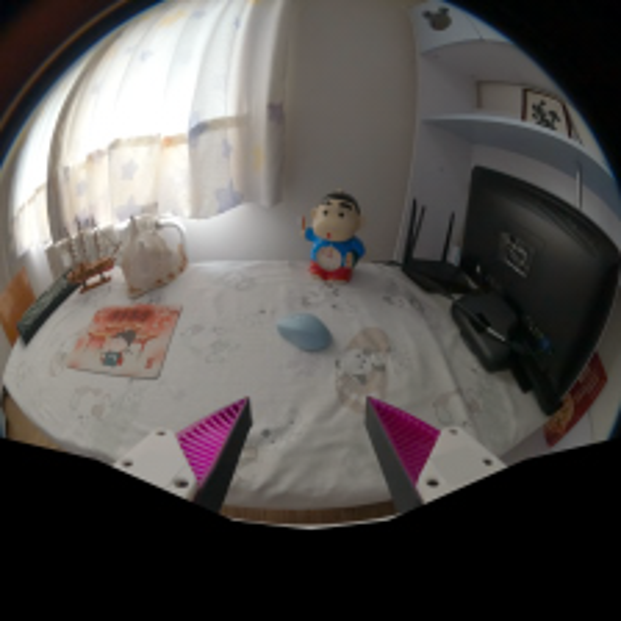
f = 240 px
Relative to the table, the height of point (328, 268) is 3.8 cm.
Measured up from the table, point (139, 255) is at 9.9 cm.
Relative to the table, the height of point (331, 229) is 14.2 cm.
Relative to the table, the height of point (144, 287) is 1.9 cm.
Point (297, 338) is 1.6 cm above the table.
